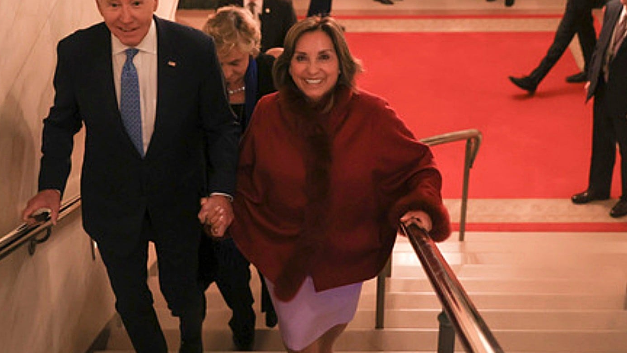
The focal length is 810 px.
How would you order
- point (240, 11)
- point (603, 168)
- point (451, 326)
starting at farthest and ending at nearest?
point (603, 168) → point (240, 11) → point (451, 326)

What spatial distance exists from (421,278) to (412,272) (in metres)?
0.10

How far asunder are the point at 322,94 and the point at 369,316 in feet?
5.85

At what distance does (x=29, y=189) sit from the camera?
126 inches

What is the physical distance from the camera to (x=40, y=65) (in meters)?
3.22

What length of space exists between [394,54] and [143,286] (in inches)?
283

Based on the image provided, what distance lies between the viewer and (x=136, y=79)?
9.27ft

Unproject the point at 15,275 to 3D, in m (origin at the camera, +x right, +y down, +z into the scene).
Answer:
(-1.15, 0.38, 3.07)

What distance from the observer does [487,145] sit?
7686 mm

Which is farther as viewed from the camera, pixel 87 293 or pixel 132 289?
pixel 87 293

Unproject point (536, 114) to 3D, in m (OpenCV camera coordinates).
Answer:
(2.25, -0.62, 8.28)

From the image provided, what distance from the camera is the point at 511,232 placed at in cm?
633

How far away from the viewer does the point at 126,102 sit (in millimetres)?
2837

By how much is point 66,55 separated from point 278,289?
114 centimetres

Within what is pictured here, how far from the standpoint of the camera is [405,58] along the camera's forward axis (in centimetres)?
978

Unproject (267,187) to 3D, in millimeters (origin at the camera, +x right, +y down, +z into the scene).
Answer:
(-171, 42, 2992)

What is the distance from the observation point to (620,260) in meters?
5.41

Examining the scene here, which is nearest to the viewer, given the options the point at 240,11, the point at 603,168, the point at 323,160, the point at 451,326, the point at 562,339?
the point at 451,326

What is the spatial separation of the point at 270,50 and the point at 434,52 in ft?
20.6

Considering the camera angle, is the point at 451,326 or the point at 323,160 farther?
the point at 323,160

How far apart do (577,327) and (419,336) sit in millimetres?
916

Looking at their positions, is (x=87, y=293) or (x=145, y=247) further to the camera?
(x=87, y=293)

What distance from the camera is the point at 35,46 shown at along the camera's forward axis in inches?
124
